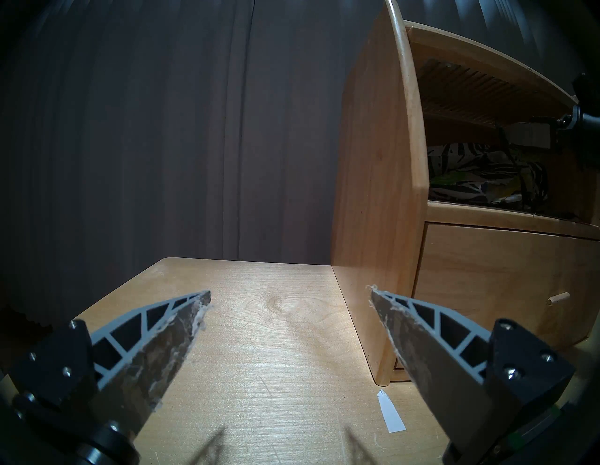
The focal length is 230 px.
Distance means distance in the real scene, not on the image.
distance from the spot at [314, 384] to the spot at [444, 249] is roughly 16.4 cm
distance from the spot at [95, 80] to the spot at [261, 309] is roughly 128.2 cm
distance from the spot at [334, 122] to the spot at [211, 410] is roughly 99.7 cm
Of the spot at [314, 384] and the spot at [95, 80], nearest the camera position is the spot at [314, 384].
The spot at [334, 122] lies at roughly 92.5 cm from the camera.
From the lens, the spot at [264, 323] is about 29.0 cm away.
Seen from the camera, the spot at [444, 249] lies at a depth of 16.6 cm.
